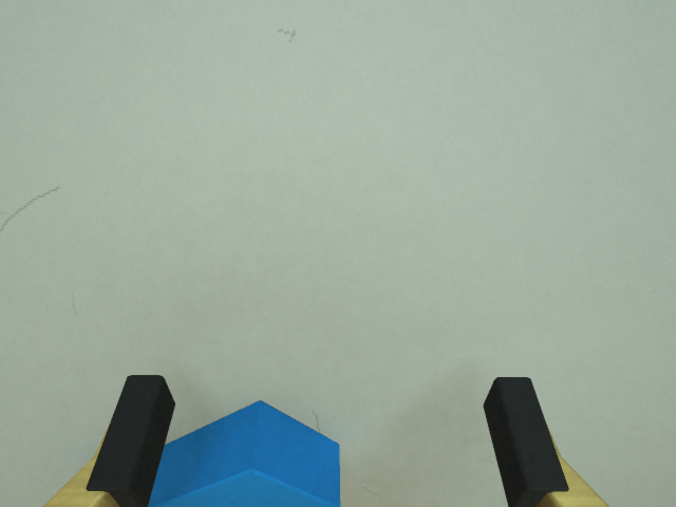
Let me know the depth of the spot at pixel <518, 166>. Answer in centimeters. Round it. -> Roughly 10 cm.
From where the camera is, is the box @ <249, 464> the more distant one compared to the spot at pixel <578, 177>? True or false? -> True.
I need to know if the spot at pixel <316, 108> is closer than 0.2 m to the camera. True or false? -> True.
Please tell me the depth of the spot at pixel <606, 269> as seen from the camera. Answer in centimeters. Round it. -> Its depth is about 12 cm.
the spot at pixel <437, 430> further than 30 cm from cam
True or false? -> False.
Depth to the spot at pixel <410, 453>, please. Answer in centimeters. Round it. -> Depth: 19 cm.
